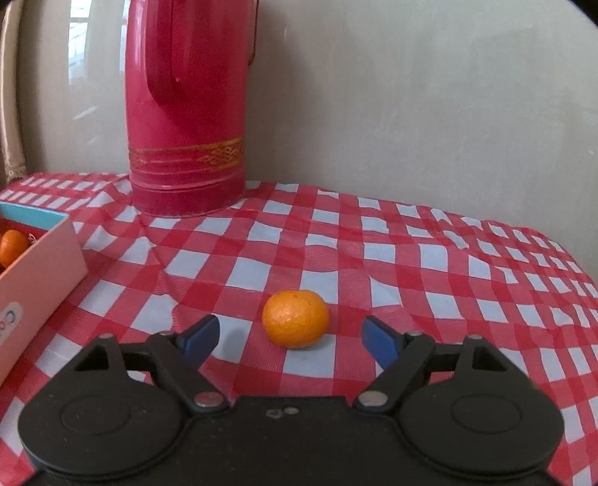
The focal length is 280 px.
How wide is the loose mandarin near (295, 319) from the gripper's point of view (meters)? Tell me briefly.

Width-wise, the loose mandarin near (295, 319) comes in at 0.040 m.

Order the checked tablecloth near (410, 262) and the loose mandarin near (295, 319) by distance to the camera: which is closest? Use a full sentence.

Comparing the checked tablecloth near (410, 262) with the loose mandarin near (295, 319), the nearer to the camera is the loose mandarin.

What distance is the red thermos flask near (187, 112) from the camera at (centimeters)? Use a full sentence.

The red thermos flask near (187, 112) has a depth from the camera of 22.9 cm.

